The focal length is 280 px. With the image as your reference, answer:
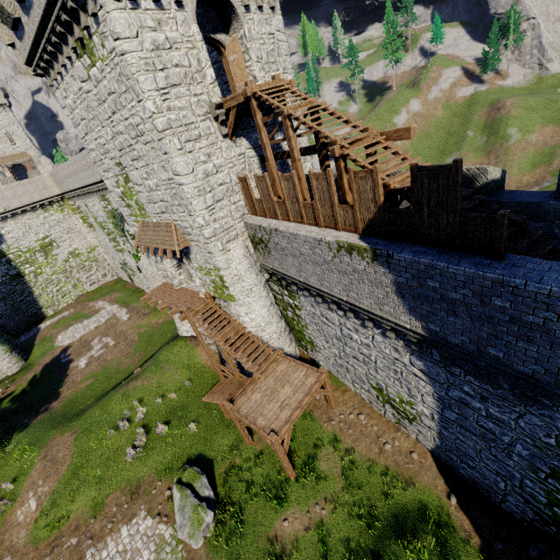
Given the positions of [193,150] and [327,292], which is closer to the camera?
[327,292]

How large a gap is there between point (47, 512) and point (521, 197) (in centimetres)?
2546

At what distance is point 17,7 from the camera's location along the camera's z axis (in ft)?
41.4

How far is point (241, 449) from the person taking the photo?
15.0 meters

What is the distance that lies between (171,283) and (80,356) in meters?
15.0

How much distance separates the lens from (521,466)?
8516 mm

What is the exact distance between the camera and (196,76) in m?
12.3

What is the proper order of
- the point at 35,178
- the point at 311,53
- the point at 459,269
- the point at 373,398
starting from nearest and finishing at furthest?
1. the point at 459,269
2. the point at 373,398
3. the point at 35,178
4. the point at 311,53

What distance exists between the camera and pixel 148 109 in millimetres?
11461

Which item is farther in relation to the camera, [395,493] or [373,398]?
[373,398]

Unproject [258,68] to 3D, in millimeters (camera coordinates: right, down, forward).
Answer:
(-1110, -10943, 14500)

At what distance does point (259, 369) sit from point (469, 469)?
9636 mm

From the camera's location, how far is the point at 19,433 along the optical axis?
19.9 metres

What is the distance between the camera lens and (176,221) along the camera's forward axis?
15.2 meters

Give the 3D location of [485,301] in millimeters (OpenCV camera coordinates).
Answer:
(4655, 486, 6352)

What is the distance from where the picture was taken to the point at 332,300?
1232cm

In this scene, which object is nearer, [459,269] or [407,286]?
[459,269]

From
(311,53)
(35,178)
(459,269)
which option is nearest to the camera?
(459,269)

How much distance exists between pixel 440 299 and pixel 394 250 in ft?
5.77

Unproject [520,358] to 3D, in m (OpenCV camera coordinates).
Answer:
(5.44, 1.77, 6.34)

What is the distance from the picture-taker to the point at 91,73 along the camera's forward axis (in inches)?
499

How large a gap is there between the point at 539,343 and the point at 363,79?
84600 millimetres

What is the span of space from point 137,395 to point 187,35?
20895mm
